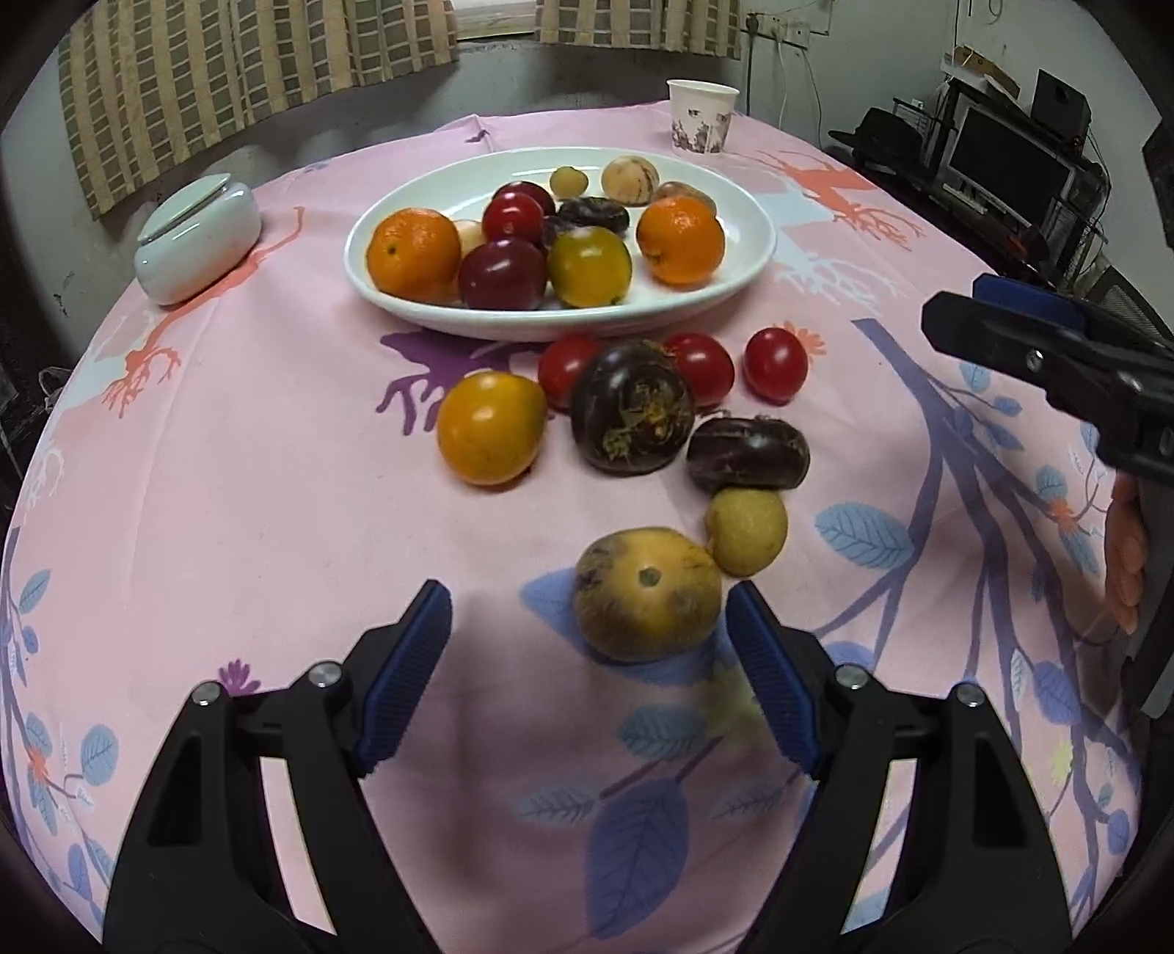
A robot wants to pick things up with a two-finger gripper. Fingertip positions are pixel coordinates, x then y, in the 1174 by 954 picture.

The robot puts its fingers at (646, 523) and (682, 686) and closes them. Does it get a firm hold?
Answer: Yes

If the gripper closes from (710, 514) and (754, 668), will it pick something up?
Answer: No

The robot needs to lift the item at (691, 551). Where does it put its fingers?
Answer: [[547, 556], [739, 648]]

